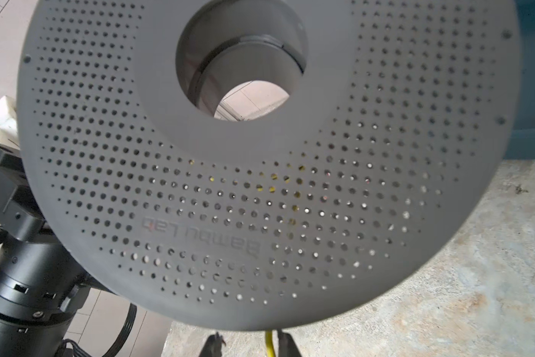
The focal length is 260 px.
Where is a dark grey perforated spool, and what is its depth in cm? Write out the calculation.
Pixel: (253, 225)
Endpoints: (21, 142), (506, 142)
Size in pixels = 506 − 21 = 485 px
Real size ≈ 17.9 cm
Distance = focal length × real size ÷ size in pixels = 260 × 17.9 ÷ 485 = 9.6 cm
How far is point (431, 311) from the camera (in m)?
0.274
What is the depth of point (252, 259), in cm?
8.9
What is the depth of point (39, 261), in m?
0.153
